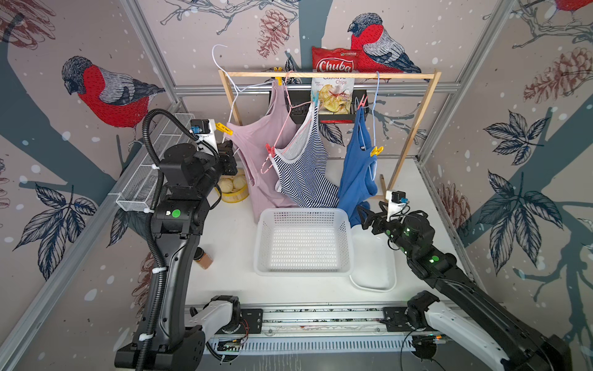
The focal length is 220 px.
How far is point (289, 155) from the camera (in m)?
0.81
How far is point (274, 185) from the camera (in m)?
0.87
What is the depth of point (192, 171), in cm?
43.0
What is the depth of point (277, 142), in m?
0.69
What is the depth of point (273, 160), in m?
0.70
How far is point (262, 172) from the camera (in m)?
0.68
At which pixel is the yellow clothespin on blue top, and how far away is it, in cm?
(376, 151), 63.6 cm
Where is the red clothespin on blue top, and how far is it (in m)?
(362, 102), 0.799 m
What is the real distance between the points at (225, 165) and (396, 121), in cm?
93.0
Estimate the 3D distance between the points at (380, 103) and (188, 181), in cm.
92.9
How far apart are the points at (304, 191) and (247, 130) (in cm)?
38.0
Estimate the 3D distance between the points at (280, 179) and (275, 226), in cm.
28.1
